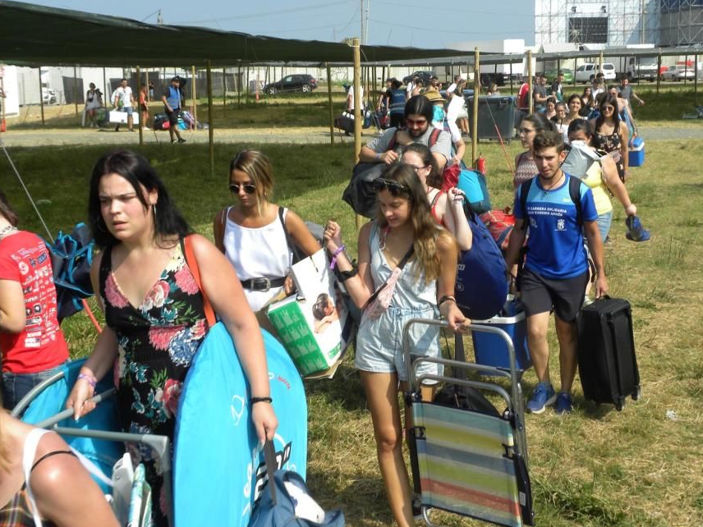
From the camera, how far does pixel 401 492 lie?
12.5 feet

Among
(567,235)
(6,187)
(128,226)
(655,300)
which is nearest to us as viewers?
(128,226)

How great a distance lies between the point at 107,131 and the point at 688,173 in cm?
2176

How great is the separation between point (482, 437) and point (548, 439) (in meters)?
1.74

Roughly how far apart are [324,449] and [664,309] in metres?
4.02

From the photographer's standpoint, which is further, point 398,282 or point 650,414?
point 650,414

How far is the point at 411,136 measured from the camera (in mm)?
6251

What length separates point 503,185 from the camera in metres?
14.9

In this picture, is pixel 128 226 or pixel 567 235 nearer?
pixel 128 226

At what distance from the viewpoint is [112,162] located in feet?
9.00

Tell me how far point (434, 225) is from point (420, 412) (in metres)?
0.82

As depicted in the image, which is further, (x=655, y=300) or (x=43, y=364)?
(x=655, y=300)

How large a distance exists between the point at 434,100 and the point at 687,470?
9.28 meters

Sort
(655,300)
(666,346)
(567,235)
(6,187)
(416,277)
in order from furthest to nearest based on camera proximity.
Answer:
(6,187), (655,300), (666,346), (567,235), (416,277)

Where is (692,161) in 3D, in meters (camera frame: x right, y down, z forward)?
(7.41, -2.22, 18.29)

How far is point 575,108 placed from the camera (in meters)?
14.9

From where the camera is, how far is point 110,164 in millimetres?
2744

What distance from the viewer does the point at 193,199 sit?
1376 centimetres

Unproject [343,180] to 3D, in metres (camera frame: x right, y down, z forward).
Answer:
(-0.14, -1.55, 15.75)

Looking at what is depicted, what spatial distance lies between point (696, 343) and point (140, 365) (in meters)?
5.21

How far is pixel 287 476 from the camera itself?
9.35ft

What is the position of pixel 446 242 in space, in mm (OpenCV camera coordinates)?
(421, -93, 3752)

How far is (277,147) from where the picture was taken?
72.0ft
